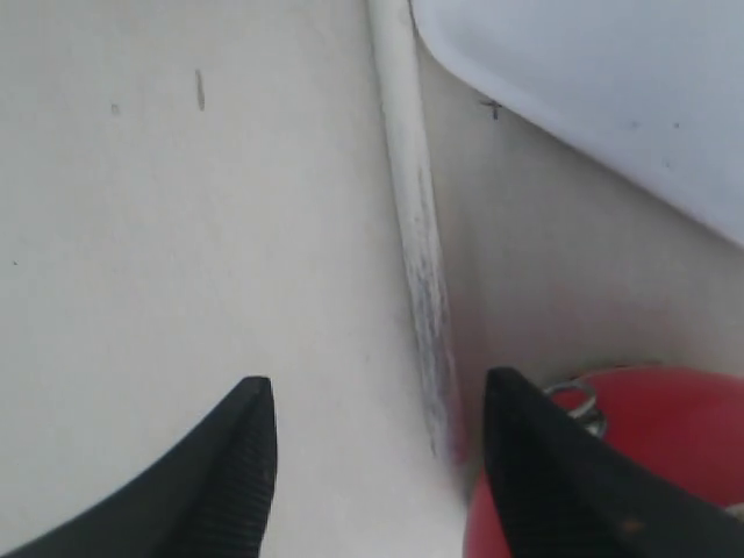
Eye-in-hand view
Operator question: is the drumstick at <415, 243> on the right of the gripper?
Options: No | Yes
Yes
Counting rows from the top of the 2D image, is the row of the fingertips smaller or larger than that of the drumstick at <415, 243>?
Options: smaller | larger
larger
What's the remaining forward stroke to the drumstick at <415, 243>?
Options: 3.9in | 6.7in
3.9in
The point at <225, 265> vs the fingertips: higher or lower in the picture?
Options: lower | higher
higher
